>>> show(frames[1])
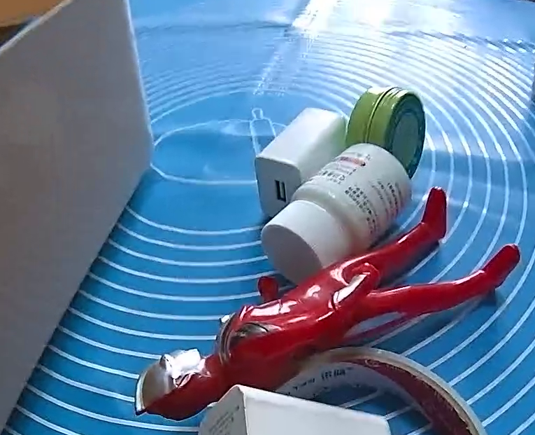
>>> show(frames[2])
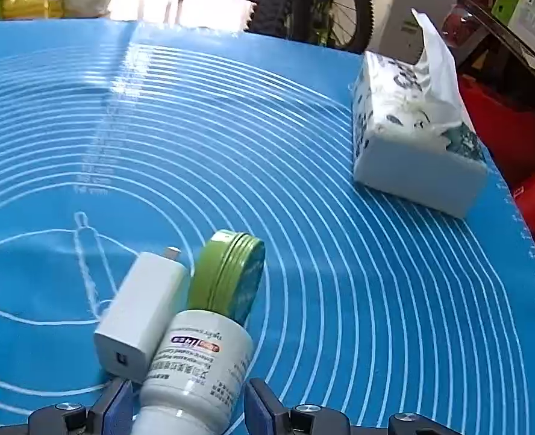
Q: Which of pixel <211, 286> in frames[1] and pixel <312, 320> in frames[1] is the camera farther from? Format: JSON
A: {"answer": "pixel <211, 286> in frames[1]"}
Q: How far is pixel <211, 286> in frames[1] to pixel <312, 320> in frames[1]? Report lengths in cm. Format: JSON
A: {"answer_cm": 7.1}
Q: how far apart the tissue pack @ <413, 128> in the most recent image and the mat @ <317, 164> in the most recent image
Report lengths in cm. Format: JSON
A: {"answer_cm": 7.5}
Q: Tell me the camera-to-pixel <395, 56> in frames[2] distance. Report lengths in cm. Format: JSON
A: {"answer_cm": 137.9}
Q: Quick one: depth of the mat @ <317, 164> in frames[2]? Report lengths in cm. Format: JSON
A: {"answer_cm": 32.3}
